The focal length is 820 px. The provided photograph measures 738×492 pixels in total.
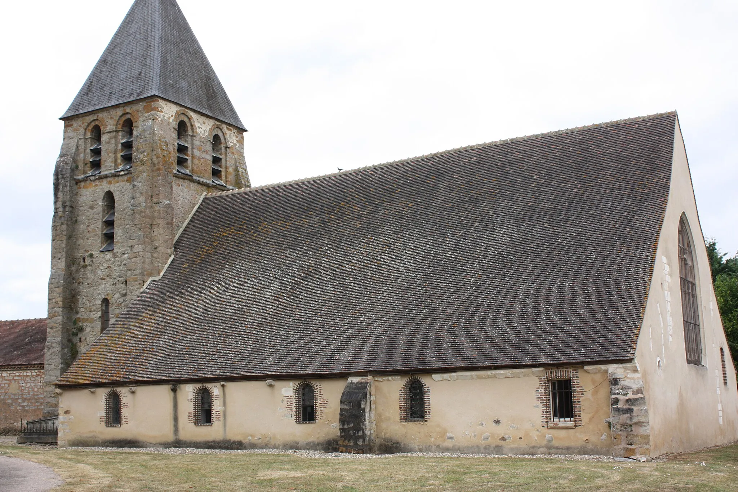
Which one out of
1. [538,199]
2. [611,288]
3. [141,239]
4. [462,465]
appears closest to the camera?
[462,465]

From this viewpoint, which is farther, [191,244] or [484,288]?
[191,244]

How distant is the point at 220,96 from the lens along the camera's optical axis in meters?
32.4

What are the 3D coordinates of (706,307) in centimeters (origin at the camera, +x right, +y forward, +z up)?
(931, 2261, -171)

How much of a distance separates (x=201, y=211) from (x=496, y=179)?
11.4m

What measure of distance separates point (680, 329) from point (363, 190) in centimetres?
1036

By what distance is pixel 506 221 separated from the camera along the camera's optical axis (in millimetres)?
21672

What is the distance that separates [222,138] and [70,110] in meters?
5.70

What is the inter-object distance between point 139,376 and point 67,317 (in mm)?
6935

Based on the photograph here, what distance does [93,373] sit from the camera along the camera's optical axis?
24.2 m

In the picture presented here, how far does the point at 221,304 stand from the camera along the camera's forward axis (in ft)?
79.7

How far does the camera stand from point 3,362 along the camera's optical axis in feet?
106

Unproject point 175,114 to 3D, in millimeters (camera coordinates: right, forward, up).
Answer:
(-7030, 29797, 4770)

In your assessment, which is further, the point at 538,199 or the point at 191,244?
the point at 191,244

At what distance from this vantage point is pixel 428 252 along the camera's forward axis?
869 inches

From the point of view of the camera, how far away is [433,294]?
20656mm

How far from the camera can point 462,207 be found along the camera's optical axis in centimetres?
2295

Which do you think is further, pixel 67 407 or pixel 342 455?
pixel 67 407

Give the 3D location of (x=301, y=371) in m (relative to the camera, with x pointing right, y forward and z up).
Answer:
(-1.67, 20.28, -3.11)

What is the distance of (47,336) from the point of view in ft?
95.7

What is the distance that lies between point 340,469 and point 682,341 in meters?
9.99

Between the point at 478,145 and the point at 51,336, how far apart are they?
15.9 metres

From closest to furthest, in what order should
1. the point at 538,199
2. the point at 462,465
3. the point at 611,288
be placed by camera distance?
the point at 462,465, the point at 611,288, the point at 538,199
